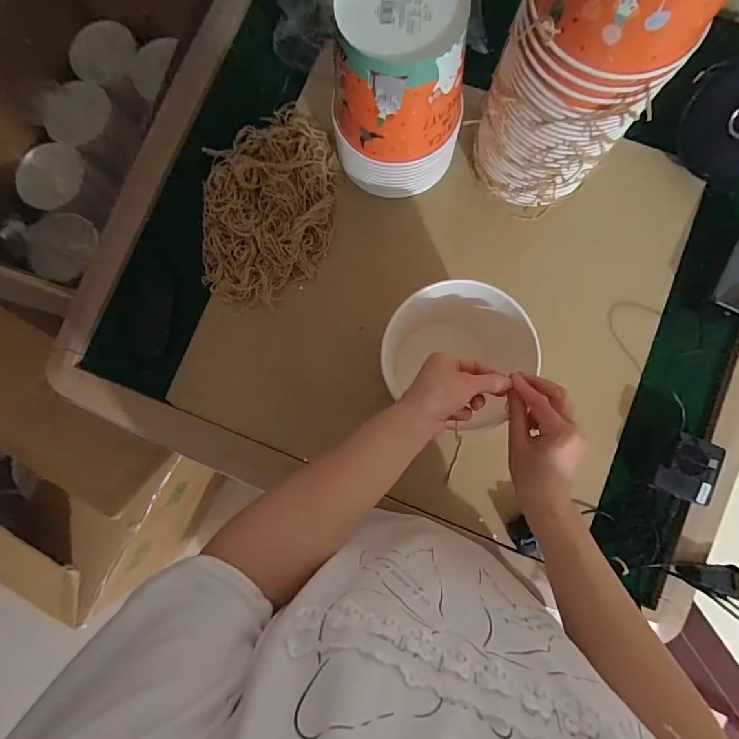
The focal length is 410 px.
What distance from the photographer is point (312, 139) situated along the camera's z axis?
58.2cm

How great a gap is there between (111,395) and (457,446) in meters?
0.478

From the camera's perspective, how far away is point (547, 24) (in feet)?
1.171

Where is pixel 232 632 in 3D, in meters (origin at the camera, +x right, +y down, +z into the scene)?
(-0.084, 0.161, 0.250)

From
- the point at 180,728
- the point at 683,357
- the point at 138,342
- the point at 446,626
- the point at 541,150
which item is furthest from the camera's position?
the point at 138,342

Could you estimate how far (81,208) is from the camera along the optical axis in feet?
3.267

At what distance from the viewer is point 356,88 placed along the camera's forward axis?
0.432m

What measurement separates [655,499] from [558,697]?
0.395 metres

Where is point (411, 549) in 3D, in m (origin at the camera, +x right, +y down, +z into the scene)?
(0.038, 0.164, 0.373)

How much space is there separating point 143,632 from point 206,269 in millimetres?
468

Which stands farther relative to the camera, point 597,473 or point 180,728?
point 597,473

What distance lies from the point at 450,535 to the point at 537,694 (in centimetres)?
22.2

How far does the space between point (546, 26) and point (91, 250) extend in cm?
109.9

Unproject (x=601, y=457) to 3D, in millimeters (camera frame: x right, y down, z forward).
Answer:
(313, 119, 551)

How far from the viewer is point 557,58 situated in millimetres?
369

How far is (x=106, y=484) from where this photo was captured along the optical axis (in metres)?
0.786

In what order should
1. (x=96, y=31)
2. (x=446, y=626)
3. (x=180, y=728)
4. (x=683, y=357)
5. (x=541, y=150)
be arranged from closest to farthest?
(x=180, y=728) → (x=446, y=626) → (x=541, y=150) → (x=683, y=357) → (x=96, y=31)

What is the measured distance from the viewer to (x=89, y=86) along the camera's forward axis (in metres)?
0.980

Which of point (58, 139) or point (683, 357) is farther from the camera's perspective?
point (58, 139)

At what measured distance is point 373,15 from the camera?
39.8cm

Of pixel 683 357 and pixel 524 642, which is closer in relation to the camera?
pixel 524 642

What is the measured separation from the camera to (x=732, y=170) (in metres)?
0.559

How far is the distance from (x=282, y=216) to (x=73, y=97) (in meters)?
0.832
